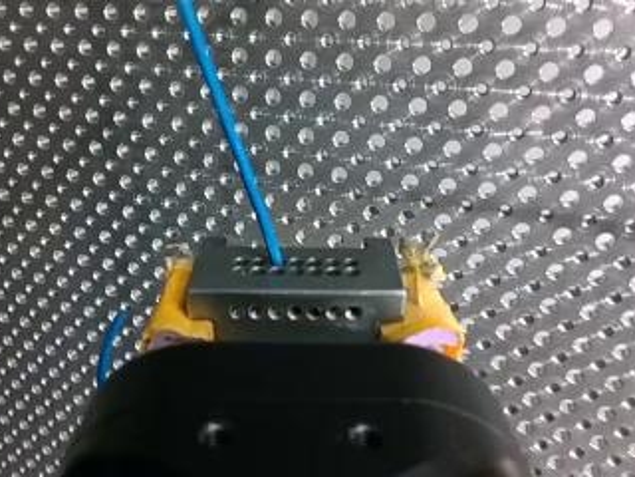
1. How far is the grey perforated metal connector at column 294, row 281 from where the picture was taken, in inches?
5 in
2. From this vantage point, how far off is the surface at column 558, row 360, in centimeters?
34 cm
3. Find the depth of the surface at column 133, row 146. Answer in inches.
15 in
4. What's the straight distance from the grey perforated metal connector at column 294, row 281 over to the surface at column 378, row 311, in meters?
0.02 m
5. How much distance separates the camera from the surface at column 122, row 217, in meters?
0.39 m
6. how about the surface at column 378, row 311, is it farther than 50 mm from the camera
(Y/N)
Y
